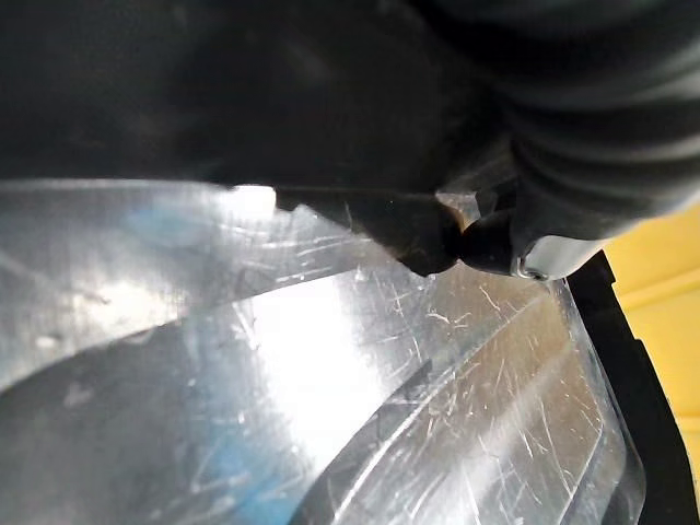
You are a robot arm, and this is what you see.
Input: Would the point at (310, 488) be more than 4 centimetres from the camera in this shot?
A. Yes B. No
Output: A
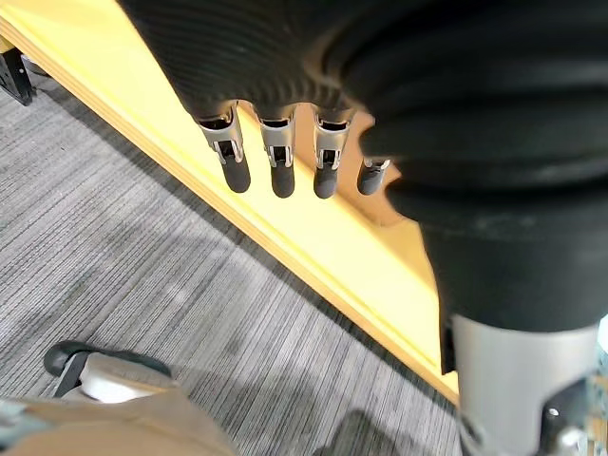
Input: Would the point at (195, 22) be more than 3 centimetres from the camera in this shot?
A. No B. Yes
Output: B
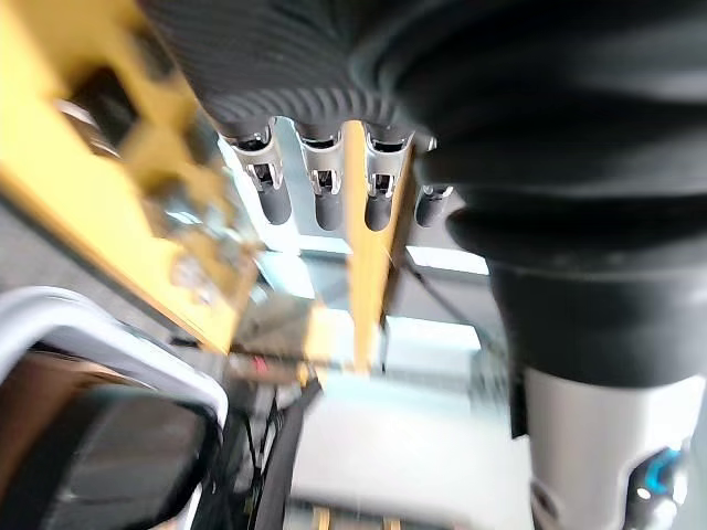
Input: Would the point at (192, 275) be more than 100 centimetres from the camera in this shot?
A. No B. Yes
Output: A
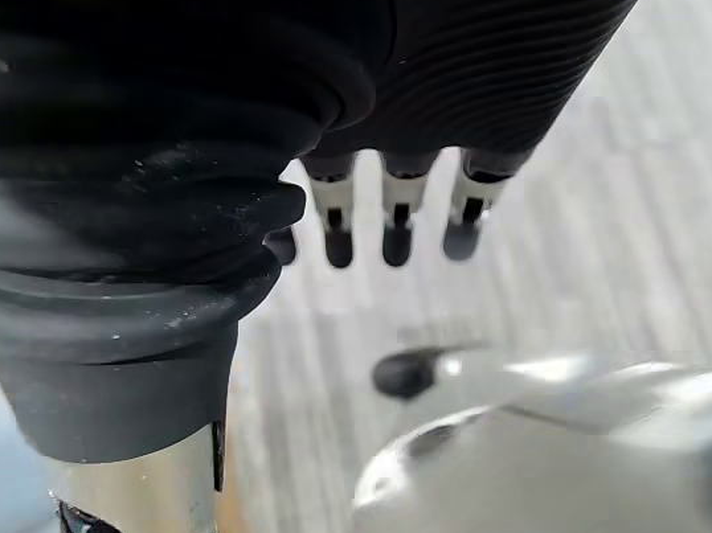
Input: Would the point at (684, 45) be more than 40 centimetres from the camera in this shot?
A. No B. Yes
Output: B
